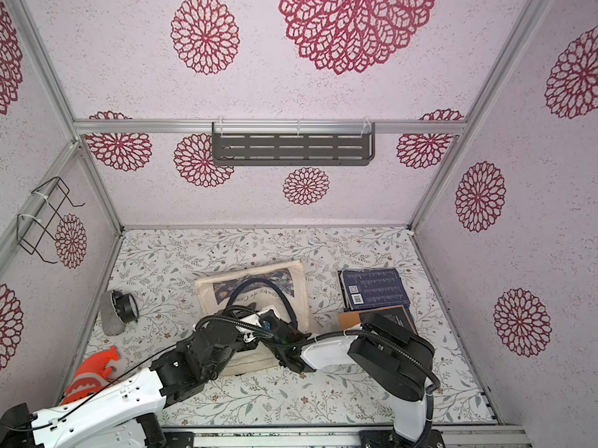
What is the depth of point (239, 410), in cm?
81.4
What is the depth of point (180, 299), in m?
1.03
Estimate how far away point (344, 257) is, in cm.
114.7
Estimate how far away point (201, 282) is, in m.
0.92
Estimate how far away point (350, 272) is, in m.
1.02
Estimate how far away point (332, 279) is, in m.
1.08
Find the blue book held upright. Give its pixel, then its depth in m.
(359, 287), 0.996 m
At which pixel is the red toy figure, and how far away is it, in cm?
(93, 373), 79.9 cm
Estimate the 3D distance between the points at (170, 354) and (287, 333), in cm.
28.5
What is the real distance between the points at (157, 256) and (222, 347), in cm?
70.4
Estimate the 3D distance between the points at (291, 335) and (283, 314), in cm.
5.2
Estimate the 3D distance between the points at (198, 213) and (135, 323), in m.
0.48
